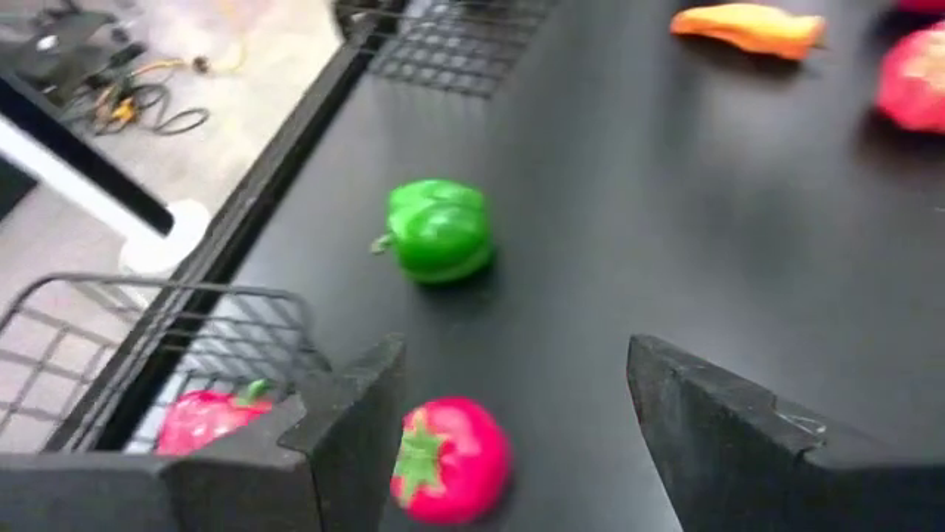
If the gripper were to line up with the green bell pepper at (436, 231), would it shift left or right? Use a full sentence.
The side of the gripper that the green bell pepper at (436, 231) is on is the left.

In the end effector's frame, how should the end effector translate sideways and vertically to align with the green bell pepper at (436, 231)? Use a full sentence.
In the gripper frame, pointing the fingers straight at the green bell pepper at (436, 231) calls for a shift of 40mm left and 35mm down.

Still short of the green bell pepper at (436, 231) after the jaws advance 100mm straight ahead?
Yes.

